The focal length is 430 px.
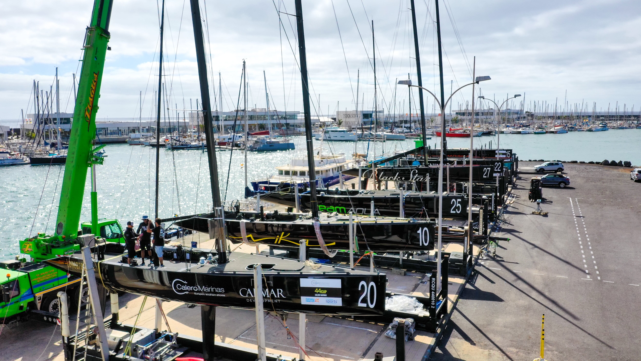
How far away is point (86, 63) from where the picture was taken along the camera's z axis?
46.0ft

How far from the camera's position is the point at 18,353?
39.6ft

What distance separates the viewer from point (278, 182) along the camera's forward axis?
39406mm

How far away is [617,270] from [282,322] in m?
14.0

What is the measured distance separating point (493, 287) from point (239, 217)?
415 inches

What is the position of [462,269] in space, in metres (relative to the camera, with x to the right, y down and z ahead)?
(5.63, 3.54, 16.98)

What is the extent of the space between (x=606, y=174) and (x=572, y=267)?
34.5 m

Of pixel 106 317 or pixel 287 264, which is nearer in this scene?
pixel 287 264

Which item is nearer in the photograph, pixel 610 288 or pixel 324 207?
pixel 610 288

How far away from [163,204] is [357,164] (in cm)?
2175

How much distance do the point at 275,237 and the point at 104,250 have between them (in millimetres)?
6196

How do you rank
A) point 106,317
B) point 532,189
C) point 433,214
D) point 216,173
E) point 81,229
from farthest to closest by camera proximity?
point 532,189 → point 433,214 → point 81,229 → point 106,317 → point 216,173

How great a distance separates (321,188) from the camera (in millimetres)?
25641

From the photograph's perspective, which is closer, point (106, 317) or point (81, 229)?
point (106, 317)

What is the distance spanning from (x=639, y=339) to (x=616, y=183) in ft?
108

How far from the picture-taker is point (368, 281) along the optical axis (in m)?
10.3

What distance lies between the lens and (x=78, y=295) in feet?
48.3

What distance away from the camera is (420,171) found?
2945 centimetres

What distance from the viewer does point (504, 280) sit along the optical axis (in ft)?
54.6

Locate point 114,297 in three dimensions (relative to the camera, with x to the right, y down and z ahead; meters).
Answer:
(-6.21, 3.53, 12.91)

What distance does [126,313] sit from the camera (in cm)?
1451

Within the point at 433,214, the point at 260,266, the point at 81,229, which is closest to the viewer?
the point at 260,266

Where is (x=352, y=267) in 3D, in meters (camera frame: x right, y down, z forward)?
(0.89, 2.46, 12.09)
